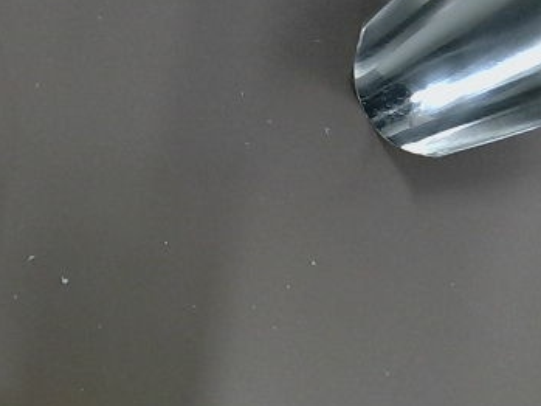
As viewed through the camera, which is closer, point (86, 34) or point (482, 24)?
point (482, 24)

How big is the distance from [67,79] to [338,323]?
17.4cm

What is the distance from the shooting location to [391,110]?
33.3 centimetres

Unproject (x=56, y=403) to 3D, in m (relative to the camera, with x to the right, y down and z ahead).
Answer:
(-0.101, 0.095, 0.336)

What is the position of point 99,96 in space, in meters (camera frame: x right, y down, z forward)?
(-0.082, -0.051, 0.341)

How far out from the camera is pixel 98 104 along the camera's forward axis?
13.42 inches

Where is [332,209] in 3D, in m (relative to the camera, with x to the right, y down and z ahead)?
(0.029, 0.003, 0.340)

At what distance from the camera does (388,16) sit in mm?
330

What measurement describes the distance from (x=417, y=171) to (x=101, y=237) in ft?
0.50

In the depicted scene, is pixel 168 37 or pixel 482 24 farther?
pixel 168 37

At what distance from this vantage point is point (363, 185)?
1.115ft

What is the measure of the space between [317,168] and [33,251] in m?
0.14

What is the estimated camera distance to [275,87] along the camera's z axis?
1.120 ft

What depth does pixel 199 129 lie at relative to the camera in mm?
341

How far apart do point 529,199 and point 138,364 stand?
0.20 m

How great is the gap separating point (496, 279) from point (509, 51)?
4.10 inches

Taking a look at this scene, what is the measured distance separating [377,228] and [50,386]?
172 mm

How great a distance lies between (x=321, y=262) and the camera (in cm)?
33.9

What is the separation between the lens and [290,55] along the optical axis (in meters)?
0.34

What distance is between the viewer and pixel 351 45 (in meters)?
0.34
